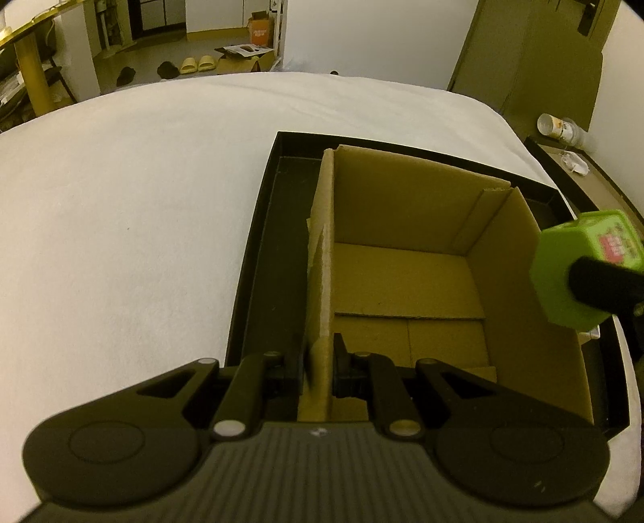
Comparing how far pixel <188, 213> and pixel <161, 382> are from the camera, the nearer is pixel <161, 382>.
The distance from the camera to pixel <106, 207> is 26.6 centimetres.
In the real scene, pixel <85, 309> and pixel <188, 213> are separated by 13.6 centimetres, point to point.
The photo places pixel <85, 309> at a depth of 20.2 centimetres.
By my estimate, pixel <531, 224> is 17.7 centimetres from the camera.
